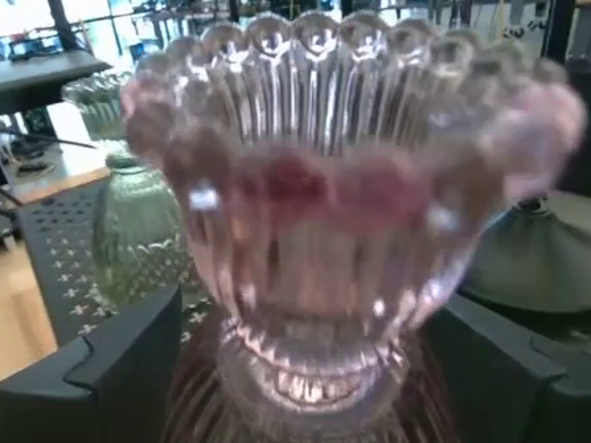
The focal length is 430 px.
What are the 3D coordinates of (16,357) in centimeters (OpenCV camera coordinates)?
(-24.3, 11.9, 34.8)

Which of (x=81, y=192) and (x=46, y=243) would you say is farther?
(x=81, y=192)

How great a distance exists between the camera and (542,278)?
0.161 metres

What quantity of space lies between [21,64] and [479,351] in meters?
1.242

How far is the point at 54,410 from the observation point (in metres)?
0.045

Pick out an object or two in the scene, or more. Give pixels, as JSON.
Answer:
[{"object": "pinkish glass holder", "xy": [344, 185]}]

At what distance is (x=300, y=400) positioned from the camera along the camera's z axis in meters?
0.084

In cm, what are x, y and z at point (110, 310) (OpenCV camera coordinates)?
(-8.2, 3.9, 18.1)

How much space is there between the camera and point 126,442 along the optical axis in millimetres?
67

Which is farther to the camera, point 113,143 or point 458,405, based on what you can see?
point 113,143

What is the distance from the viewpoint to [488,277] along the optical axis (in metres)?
0.170

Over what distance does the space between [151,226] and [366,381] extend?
118 mm

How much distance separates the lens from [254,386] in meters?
0.085

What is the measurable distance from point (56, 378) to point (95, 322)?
13.5 cm

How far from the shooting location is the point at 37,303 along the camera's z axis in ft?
1.356

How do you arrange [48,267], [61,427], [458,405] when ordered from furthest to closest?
[48,267] → [458,405] → [61,427]

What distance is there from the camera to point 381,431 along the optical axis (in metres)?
0.085

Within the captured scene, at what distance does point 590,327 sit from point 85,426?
0.163 m
